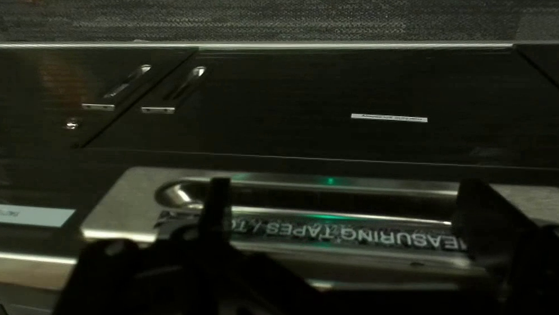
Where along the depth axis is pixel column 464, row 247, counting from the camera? 16.3 centimeters
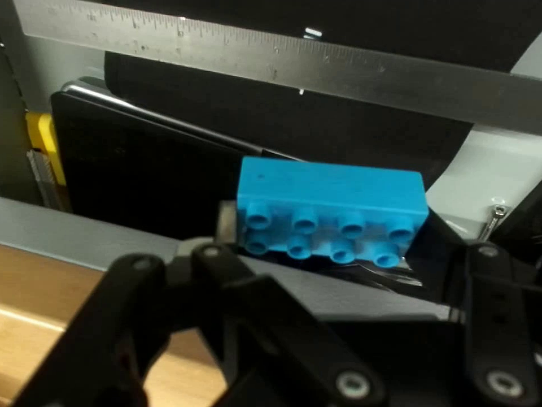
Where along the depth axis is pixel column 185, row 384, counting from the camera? 20.3 centimeters
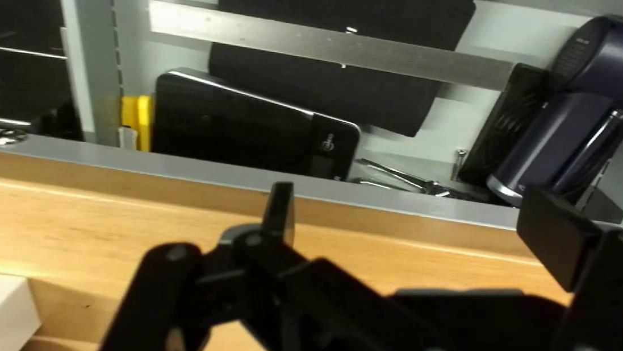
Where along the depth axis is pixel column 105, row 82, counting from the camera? 39.7 centimeters
